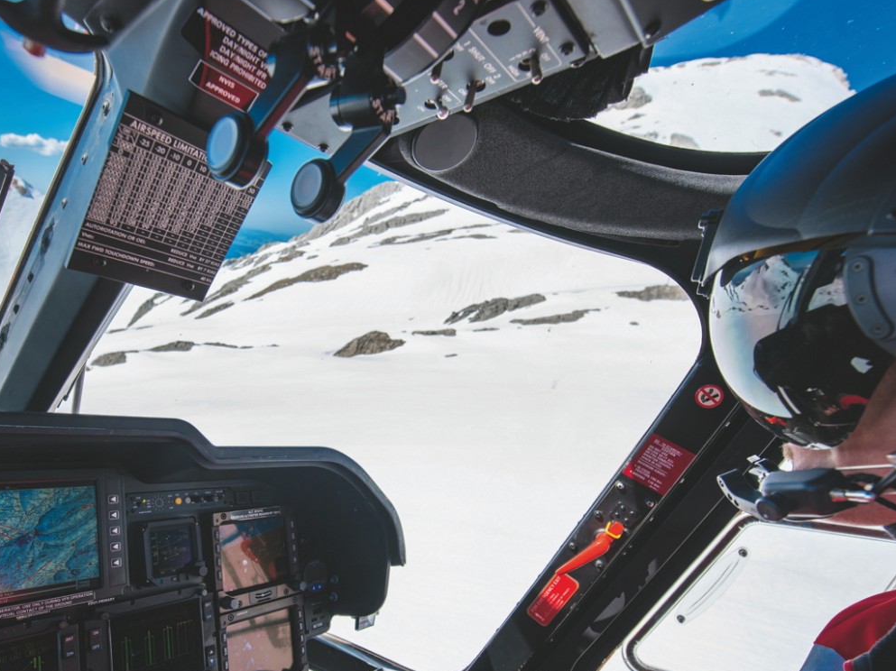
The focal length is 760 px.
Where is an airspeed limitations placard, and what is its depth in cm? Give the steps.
Location: (161, 207)
Opposite edges: (158, 107), (163, 291)
Size in the image = √((163 − 158)² + (291 − 107)²) = 184 px
Real size ≈ 19.3 cm
Depth = focal length × real size / size in the image = 760 × 19.3 / 184 = 79.7 cm
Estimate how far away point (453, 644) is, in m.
1.358
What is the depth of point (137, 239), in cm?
81.8
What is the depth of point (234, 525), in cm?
109.7
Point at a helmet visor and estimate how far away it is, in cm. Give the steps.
Location: (794, 344)
Opposite edges: (751, 261), (842, 441)
Size in the image = √((842 − 751)² + (441 − 261)²) = 202 px
Real size ≈ 13.3 cm
Depth = focal length × real size / size in the image = 760 × 13.3 / 202 = 50.0 cm
